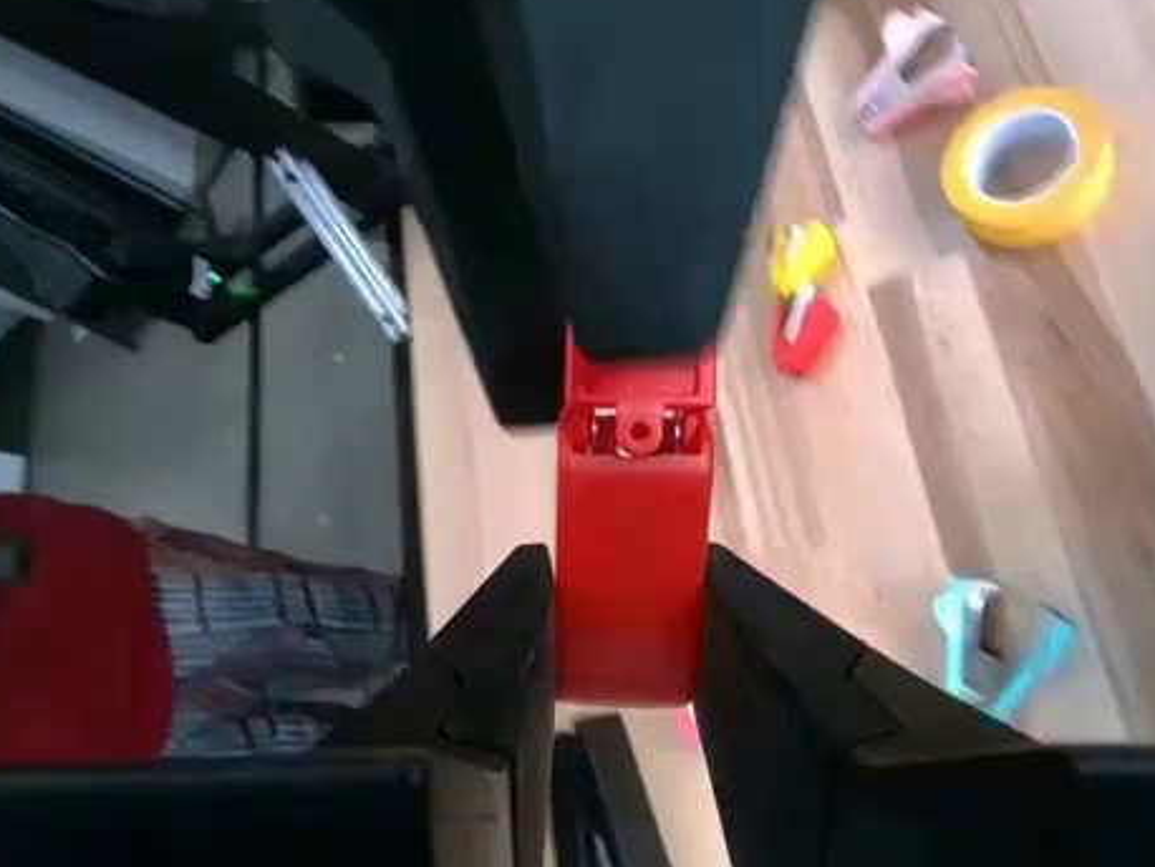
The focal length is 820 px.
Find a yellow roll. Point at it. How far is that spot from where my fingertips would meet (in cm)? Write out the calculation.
Where the fingertips would meet: pixel (628, 576), depth ~ 10.9 cm
Yellow roll: pixel (1030, 220), depth ~ 33.5 cm
Forward = object depth - fingertip depth = 33.5 - 10.9 = 22.6 cm
Right of the fingertips ~ 18.8 cm
Down from the fingertips ~ -10.8 cm
Distance = sqrt(forward**2 + right**2 + down**2) = sqrt(22.6**2 + 18.8**2 + (-10.8)**2) = 31.3 cm
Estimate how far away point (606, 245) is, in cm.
6.5
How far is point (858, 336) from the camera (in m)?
0.395
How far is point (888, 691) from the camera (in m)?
0.066
